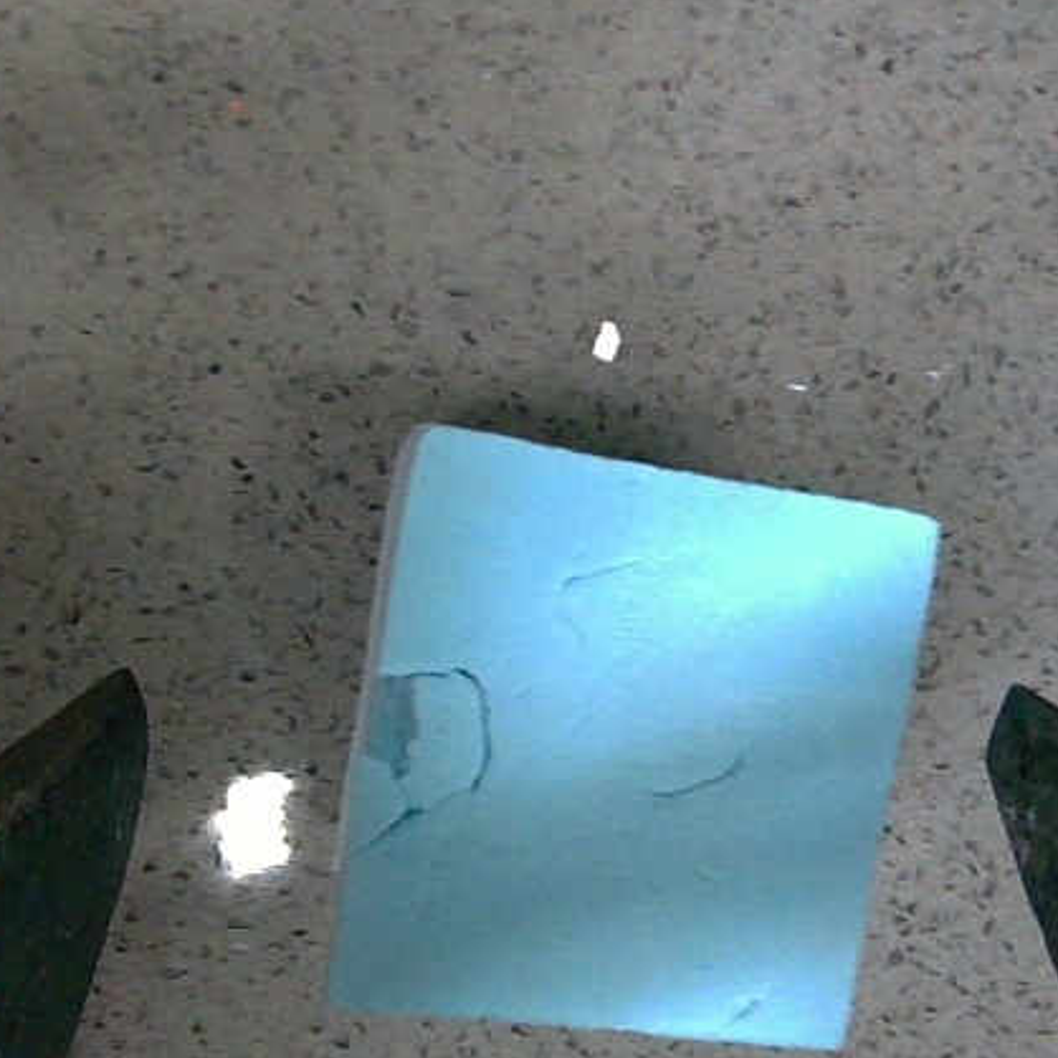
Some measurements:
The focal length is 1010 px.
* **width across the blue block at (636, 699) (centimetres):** 6
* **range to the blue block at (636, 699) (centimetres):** 10
